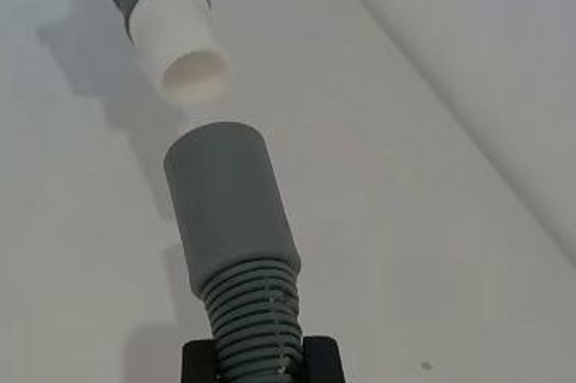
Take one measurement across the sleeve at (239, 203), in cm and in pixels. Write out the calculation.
Physical span ≈ 2.6 cm
Opposite edges: (177, 219), (279, 194)
Apparent span = √((279 − 177)² + (219 − 194)²) = 105 px
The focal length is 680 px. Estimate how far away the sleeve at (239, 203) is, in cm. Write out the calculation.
Distance from the camera = focal length × physical span / apparent span = 680 × 2.6 / 105 = 16.8 cm
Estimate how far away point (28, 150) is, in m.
0.335
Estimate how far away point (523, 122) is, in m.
0.416
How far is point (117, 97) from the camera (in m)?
0.369
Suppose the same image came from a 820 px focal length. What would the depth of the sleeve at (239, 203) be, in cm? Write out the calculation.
Distance from the camera = focal length × physical span / apparent span = 820 × 2.6 / 105 = 20.3 cm
